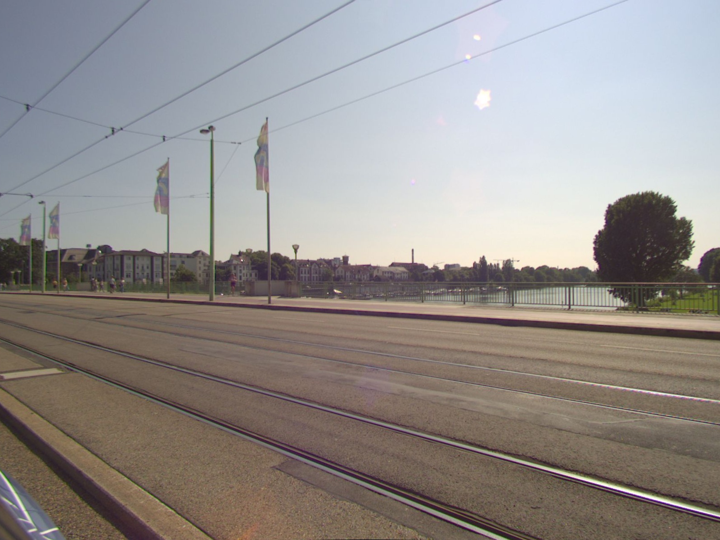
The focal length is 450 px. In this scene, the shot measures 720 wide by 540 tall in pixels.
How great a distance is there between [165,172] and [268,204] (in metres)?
12.6

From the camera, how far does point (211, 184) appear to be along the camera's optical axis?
28.6 meters

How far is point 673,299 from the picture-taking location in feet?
52.4

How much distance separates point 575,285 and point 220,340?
47.4 feet

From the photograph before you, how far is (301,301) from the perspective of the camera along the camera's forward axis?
27.7 m

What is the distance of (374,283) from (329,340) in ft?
51.2

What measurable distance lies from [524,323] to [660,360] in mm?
6393

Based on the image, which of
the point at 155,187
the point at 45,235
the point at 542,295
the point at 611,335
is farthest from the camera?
the point at 45,235

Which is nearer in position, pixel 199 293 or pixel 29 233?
pixel 199 293

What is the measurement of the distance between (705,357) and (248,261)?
29.6 meters

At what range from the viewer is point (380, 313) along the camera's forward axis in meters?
18.3

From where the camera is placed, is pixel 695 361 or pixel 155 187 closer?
pixel 695 361

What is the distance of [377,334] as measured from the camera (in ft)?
39.7

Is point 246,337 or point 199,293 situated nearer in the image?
point 246,337

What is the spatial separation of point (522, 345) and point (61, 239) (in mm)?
54953

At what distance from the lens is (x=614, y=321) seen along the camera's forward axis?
43.8 ft

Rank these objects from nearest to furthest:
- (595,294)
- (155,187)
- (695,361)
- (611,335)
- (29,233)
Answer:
(695,361) → (611,335) → (595,294) → (155,187) → (29,233)

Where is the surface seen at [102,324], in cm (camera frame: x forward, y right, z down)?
(1460, -827, 170)

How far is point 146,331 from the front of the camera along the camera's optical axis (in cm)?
1250

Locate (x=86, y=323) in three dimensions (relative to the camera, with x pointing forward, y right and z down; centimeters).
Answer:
(1493, -897, 172)

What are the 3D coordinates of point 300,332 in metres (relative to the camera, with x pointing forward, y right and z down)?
(11.66, -1.52, 1.57)

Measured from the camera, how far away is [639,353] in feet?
27.7

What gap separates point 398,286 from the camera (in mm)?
24334
